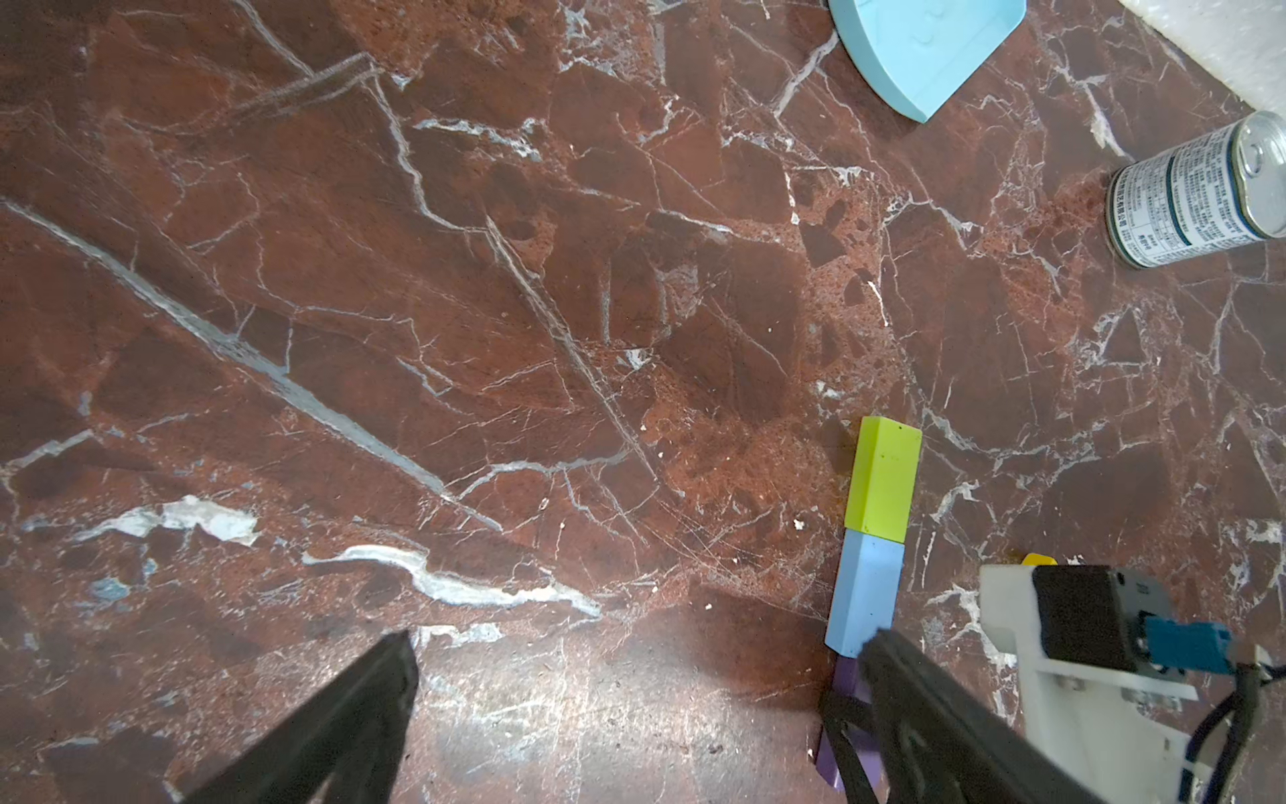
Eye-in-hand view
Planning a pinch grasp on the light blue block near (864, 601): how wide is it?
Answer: About 33 mm
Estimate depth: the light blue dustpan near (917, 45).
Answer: About 281 mm
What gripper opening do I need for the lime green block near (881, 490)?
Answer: About 34 mm
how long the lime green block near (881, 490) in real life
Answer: About 59 mm
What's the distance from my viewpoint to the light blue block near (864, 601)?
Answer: About 238 mm
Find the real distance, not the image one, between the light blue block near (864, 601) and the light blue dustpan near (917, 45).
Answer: About 315 mm
